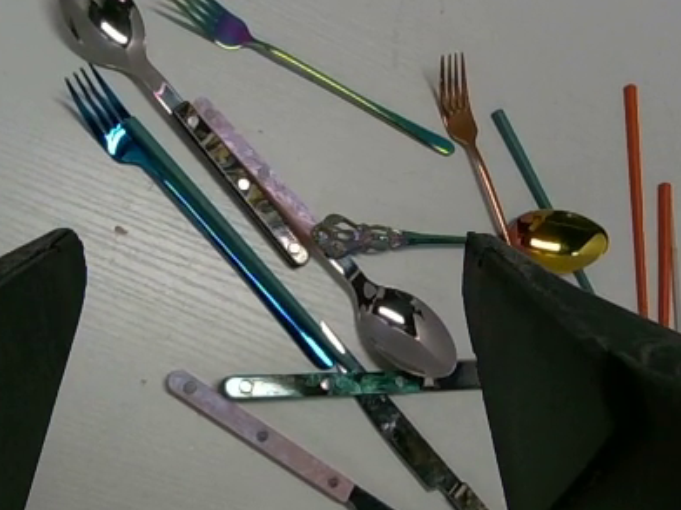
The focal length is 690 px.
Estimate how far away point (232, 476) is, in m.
0.351
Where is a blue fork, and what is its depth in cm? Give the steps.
Location: (128, 143)
Edges: (72, 78), (331, 368)
Apparent span = √((331 - 72)² + (368 - 78)²) = 389 px
True span ≈ 21.3 cm
Depth = focal length × true span / apparent span = 690 × 21.3 / 389 = 37.8 cm
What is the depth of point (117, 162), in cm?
37.6
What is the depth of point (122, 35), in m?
0.377
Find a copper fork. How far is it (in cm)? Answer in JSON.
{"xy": [457, 117], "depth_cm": 45.6}
